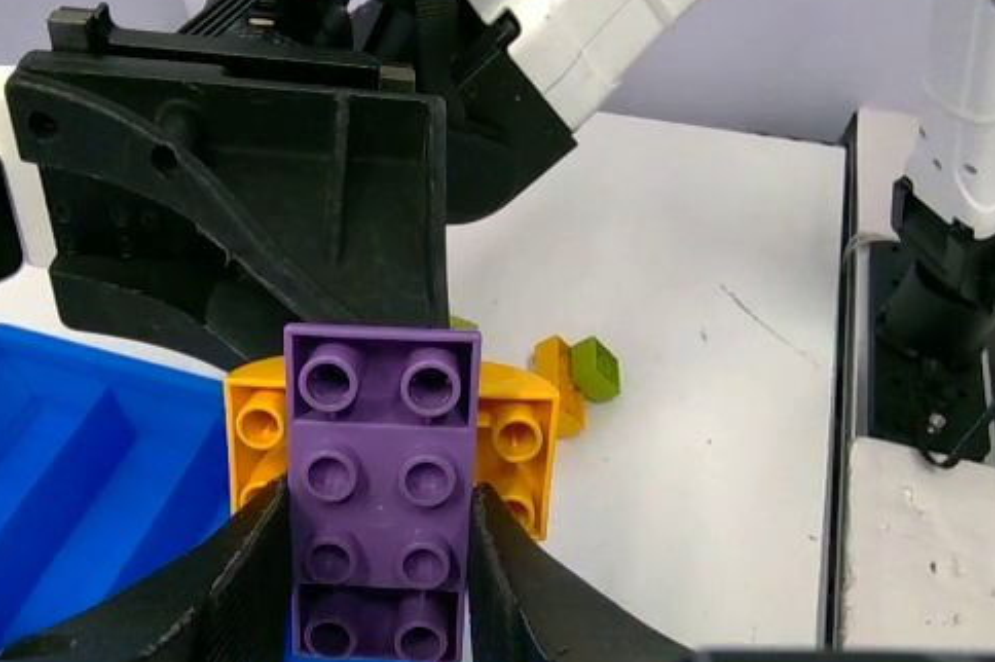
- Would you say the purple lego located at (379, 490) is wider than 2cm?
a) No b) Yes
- b
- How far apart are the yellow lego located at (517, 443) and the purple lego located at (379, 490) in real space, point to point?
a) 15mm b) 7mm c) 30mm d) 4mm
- c
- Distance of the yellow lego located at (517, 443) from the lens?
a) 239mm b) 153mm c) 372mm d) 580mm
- b
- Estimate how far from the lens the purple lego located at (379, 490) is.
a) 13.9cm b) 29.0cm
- a
